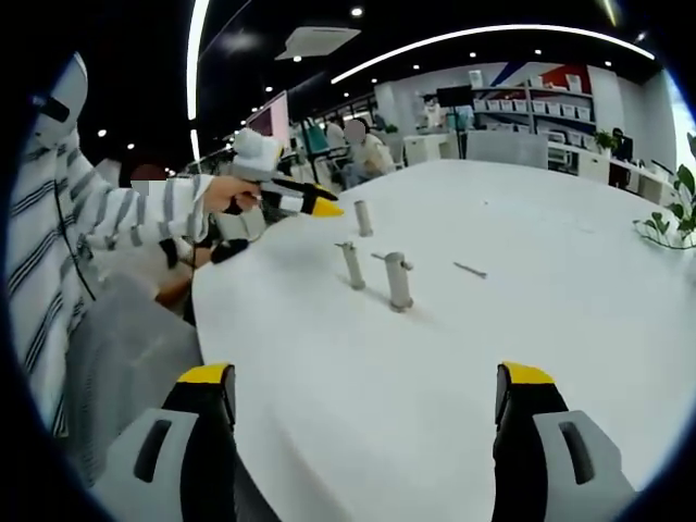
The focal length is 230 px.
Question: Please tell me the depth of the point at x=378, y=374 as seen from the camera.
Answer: Looks like 186 mm.

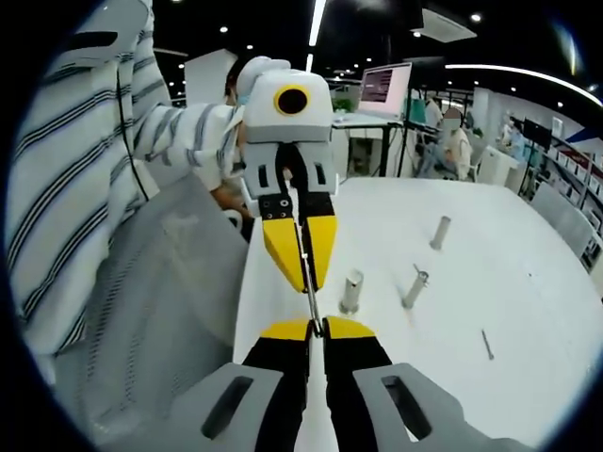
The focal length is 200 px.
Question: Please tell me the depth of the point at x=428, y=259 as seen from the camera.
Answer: Looks like 304 mm.

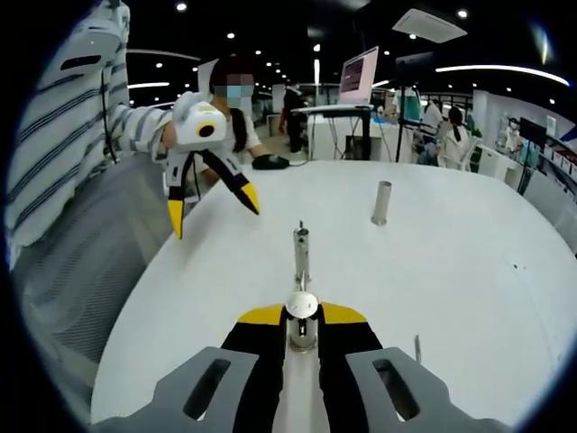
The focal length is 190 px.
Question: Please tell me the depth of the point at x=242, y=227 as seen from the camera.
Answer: Looks like 286 mm.

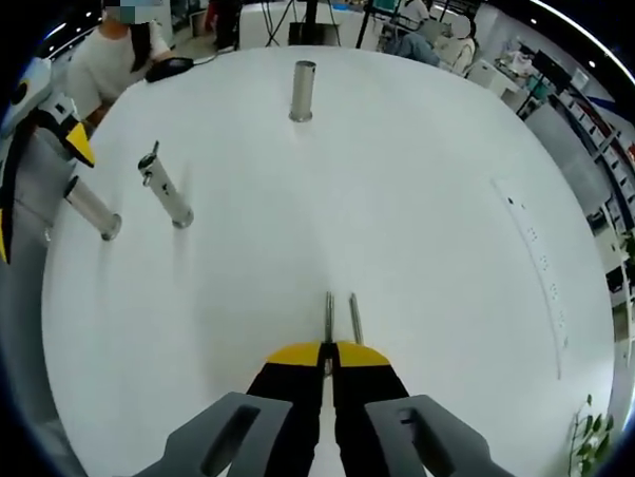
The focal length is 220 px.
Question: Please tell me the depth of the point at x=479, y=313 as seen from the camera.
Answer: Looks like 138 mm.

